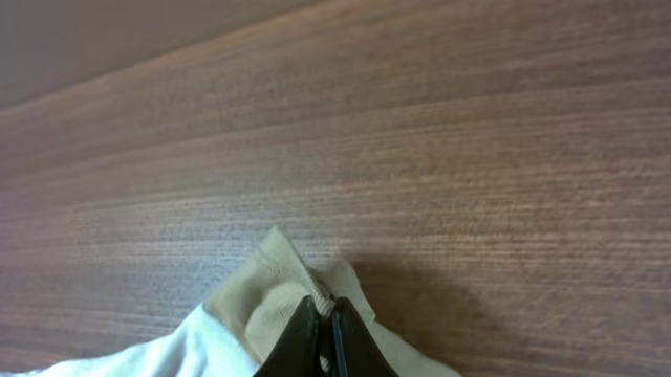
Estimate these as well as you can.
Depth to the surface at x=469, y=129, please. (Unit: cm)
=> about 15.0 cm
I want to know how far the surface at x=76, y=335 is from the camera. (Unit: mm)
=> about 193 mm
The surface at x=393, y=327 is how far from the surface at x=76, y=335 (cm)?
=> about 18.5 cm
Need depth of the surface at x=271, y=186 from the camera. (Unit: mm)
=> about 181 mm
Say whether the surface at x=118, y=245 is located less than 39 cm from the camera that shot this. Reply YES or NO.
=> YES
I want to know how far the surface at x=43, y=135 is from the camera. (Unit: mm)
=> about 315 mm
